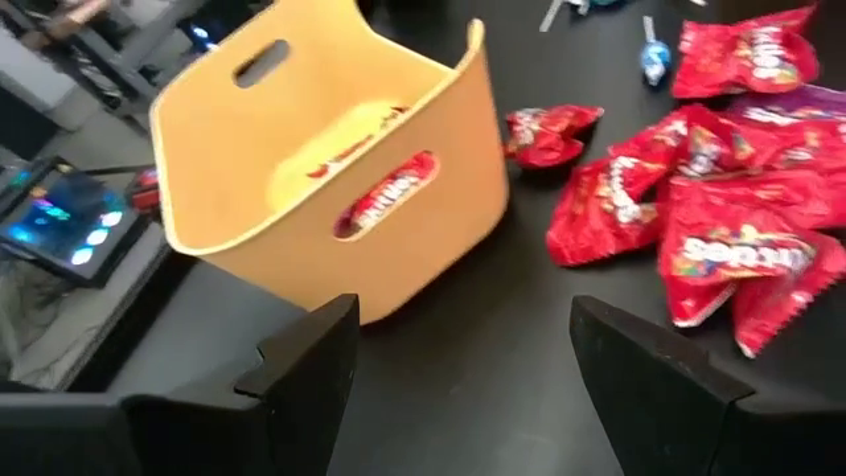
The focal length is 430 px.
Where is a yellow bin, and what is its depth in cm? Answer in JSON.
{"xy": [245, 136], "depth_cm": 39.9}
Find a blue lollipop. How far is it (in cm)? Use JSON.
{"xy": [656, 52], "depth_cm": 29.9}
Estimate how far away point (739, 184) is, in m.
0.212
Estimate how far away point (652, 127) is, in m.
0.270
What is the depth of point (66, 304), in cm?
224.6
